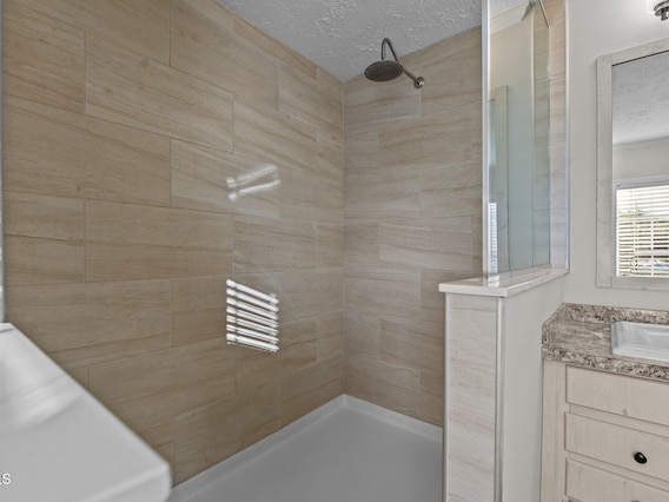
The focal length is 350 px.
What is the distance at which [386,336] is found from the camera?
2342 millimetres

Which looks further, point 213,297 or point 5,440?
point 213,297

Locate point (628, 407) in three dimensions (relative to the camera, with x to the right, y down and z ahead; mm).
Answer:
(965, 512, 1097)

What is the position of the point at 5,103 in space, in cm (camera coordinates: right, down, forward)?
(-107, -48, 117)

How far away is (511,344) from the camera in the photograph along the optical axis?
3.05ft

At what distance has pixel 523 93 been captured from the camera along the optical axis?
1378mm

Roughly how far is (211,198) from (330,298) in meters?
1.10

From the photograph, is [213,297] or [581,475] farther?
[213,297]

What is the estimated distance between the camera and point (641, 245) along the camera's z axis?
5.06 ft

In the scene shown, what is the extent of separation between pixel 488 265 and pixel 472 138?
1197 mm

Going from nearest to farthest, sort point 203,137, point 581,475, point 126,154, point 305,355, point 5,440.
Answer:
point 5,440 → point 581,475 → point 126,154 → point 203,137 → point 305,355

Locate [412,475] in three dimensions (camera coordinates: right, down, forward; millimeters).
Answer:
(407, 1157, 1771)

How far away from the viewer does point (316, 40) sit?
2.08 metres

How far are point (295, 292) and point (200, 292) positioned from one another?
0.63m

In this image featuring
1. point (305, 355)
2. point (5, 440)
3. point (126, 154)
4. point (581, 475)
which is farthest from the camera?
point (305, 355)

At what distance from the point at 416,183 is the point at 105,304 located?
176 centimetres

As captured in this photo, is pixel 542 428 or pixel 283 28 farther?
pixel 283 28

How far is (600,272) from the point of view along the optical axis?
1644mm

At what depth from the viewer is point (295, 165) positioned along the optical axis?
220 cm

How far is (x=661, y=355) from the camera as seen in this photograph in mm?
1098

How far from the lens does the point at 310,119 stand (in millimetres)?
2308

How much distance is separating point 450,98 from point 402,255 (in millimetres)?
1002

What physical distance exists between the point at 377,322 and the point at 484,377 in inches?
59.5
